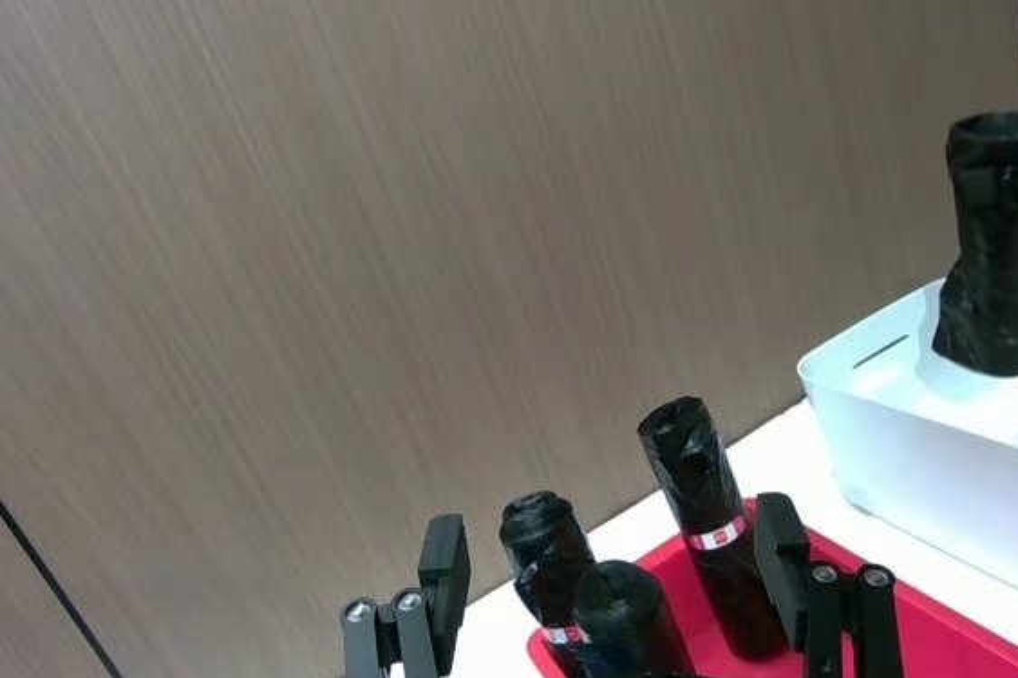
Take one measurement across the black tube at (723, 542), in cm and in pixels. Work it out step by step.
Actual span ≈ 16.1 cm
Edges: (665, 403), (770, 654)
Span in pixels = sqrt((770 - 665)^2 + (654 - 403)^2) = 272 px
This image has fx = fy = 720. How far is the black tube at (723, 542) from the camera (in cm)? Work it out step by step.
Distance = focal length * actual span / span in pixels = 720 * 16.1 / 272 = 42.6 cm
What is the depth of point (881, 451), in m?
0.471
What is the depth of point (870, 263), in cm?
72.7
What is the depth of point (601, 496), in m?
0.618
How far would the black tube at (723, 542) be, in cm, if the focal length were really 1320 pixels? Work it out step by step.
Distance = focal length * actual span / span in pixels = 1320 * 16.1 / 272 = 78.1 cm
